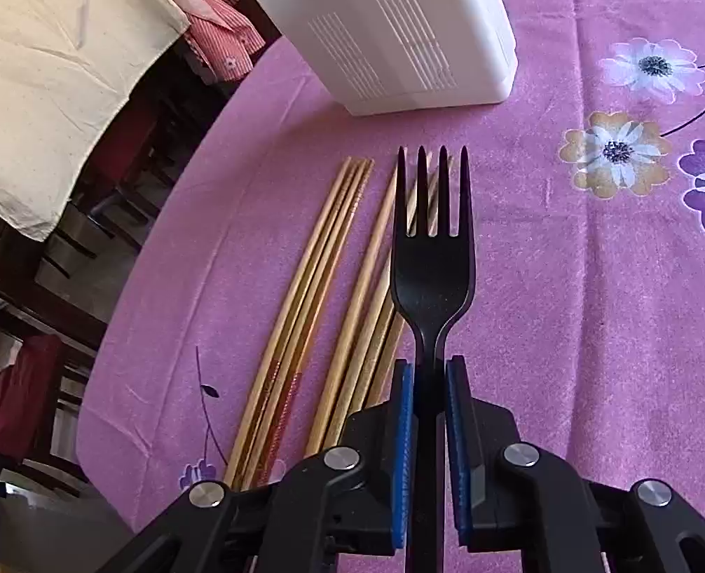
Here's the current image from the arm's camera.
Question: Need depth of the black fork at (x=432, y=264) from the camera.
Answer: About 5.4 inches from the camera.

Question: Distance from camera to the point at (x=619, y=384): does it exceed 2.8 inches? Write 1 for yes and 0 for no.
Answer: 1

Question: How far does the camera sit from the point at (x=357, y=329)?
Answer: The depth is 9.0 inches.

Question: the depth at the point at (x=108, y=187)?
Answer: 61.1 inches or so.

Question: What's the depth to the point at (x=370, y=387)?
Answer: It's about 8.2 inches away.

Question: How much distance separates the camera from the point at (x=585, y=328)?
Answer: Its depth is about 6.5 inches.

Question: Let me know the depth of the point at (x=611, y=365).
Answer: That's 5.9 inches.

